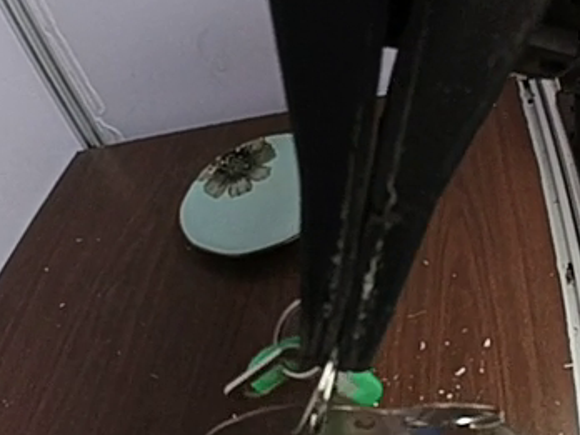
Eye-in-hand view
Question: What is the distance between pixel (260, 195) and pixel (412, 300), measured point to point?
[A] 83.2 cm
[B] 23.8 cm
[C] 12.7 cm
[D] 44.5 cm
Answer: B

Question: I need to know which of pixel (175, 327) and pixel (529, 410) is farther from the camera.
[A] pixel (529, 410)
[B] pixel (175, 327)
Answer: B

Question: How far apart are pixel (267, 305) and pixel (529, 410) in real space, point to point?
[A] 14.3 cm
[B] 26.0 cm
Answer: B

Question: So how far away from us is pixel (267, 305) in this picture?
[A] 205.8 cm
[B] 104.6 cm
[C] 53.1 cm
Answer: C

Question: What depth would a depth sensor at the camera report for pixel (424, 24)?
[A] 31.0 cm
[B] 7.5 cm
[C] 15.3 cm
Answer: B

Question: If you stretched a string from pixel (324, 40) straight to pixel (424, 24), how long would it be?
Answer: 1.5 cm

